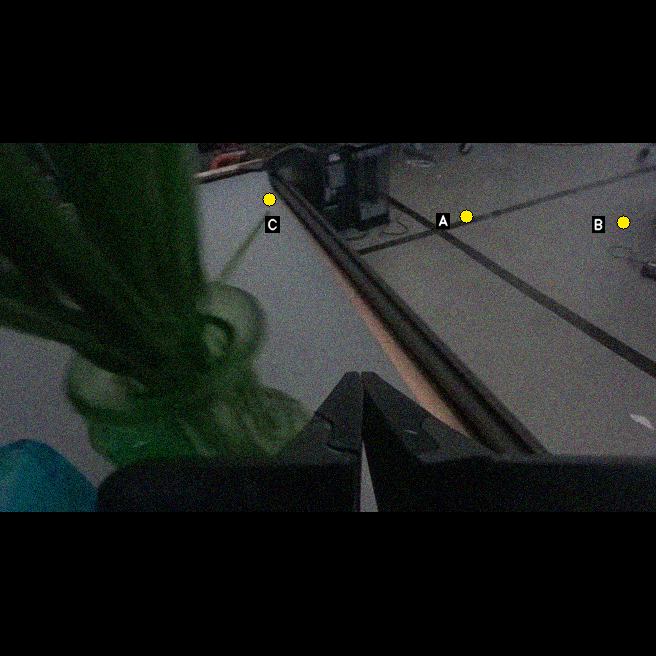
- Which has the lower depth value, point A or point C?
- point C
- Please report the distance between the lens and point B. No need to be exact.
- 76in
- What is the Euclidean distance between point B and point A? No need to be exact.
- 34in
